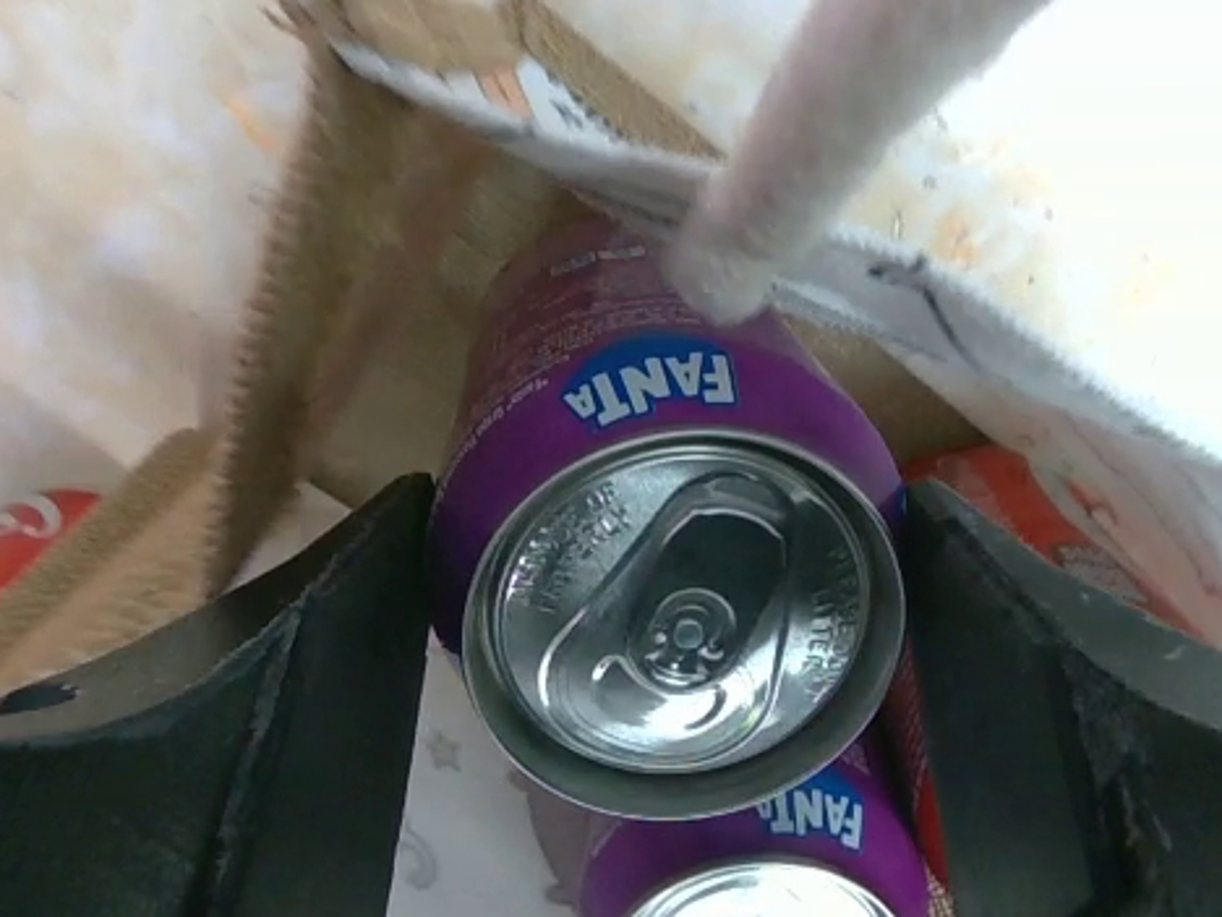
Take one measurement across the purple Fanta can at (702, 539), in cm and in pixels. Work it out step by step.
Physical size: about 5.8 cm
Endpoints: (442, 477), (899, 587)
Size in the image = sqrt((899 - 442)^2 + (587 - 477)^2) = 470 px
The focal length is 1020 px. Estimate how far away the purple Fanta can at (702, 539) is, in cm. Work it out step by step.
Depth = focal length * physical size / size in the image = 1020 * 5.8 / 470 = 12.6 cm
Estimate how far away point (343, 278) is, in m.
0.123
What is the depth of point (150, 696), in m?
0.075
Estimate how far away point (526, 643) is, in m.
0.121
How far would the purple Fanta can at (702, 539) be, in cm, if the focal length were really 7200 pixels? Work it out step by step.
Depth = focal length * physical size / size in the image = 7200 * 5.8 / 470 = 88.9 cm
